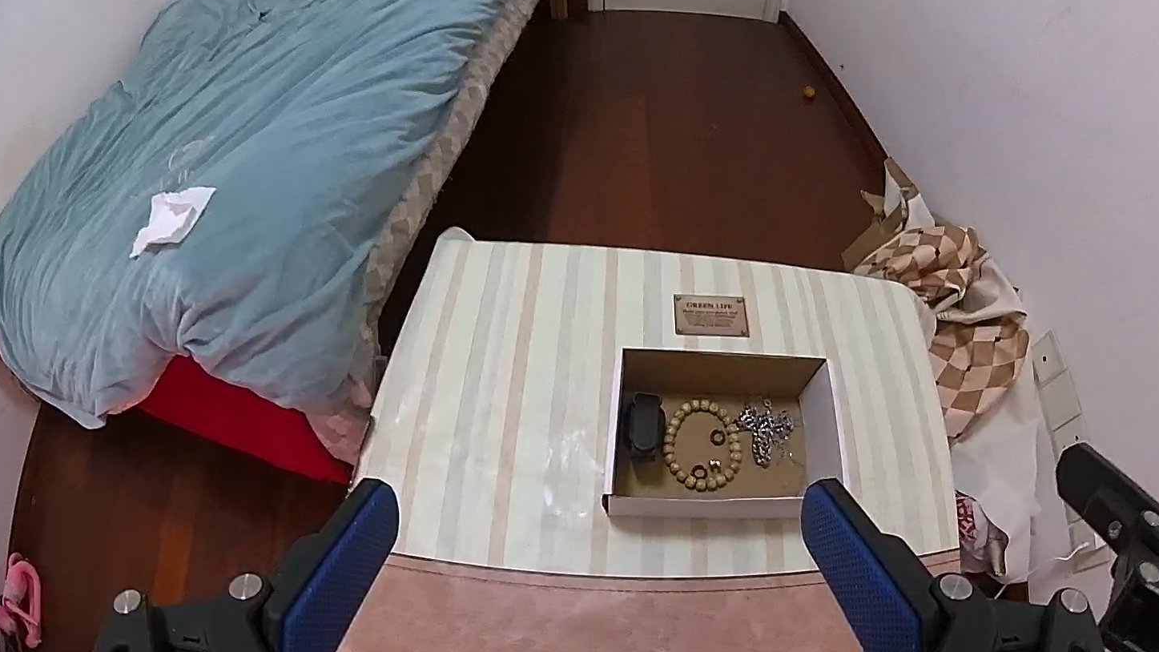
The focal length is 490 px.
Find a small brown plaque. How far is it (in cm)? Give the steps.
Location: (698, 313)
Opposite edges: (675, 314), (747, 316)
Size in pixels = sqrt((747 - 675)^2 + (316 - 314)^2) = 72 px
Real size: about 7.5 cm
Distance = focal length * real size / size in pixels = 490 * 7.5 / 72 = 51.0 cm
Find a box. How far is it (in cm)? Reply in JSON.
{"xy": [734, 378], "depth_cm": 41.1}
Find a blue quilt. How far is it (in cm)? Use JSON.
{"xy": [293, 86], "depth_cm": 57.6}
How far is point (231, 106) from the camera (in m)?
0.601
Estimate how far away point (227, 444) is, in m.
0.652
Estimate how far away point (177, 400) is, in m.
0.556
